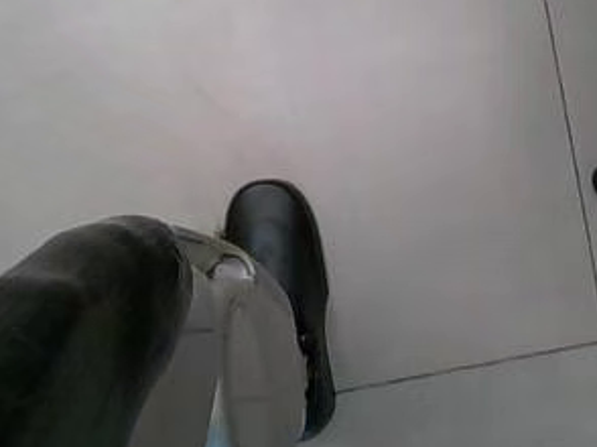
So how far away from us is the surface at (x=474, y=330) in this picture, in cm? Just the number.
63.2

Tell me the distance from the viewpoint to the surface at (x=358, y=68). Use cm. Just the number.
61.3

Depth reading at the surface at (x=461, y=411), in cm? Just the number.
64.0

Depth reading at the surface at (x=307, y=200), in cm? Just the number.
62.9

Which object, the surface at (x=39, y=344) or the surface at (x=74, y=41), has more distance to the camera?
surface at (x=74, y=41)

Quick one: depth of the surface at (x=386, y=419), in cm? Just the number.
64.6

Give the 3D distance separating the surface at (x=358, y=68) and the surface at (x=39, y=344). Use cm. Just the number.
56.0

